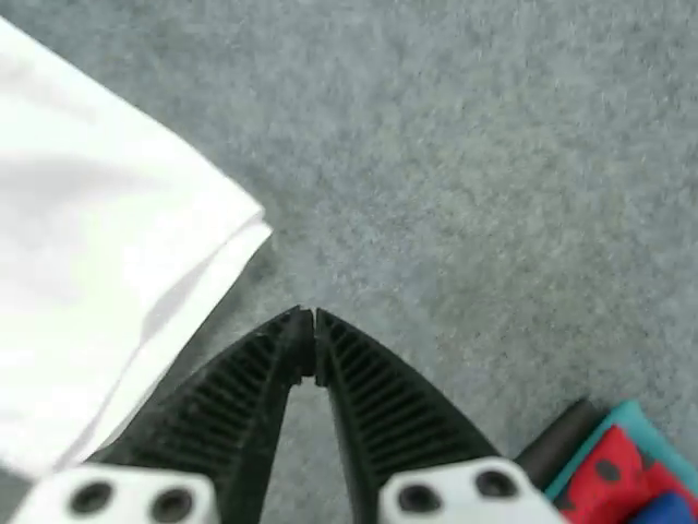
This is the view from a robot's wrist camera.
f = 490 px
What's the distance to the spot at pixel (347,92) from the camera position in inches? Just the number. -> 8.6
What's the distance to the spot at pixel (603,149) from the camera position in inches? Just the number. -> 9.4
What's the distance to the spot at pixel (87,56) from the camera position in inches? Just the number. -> 7.8
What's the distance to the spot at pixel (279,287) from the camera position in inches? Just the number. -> 8.9
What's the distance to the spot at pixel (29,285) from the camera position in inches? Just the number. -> 8.1
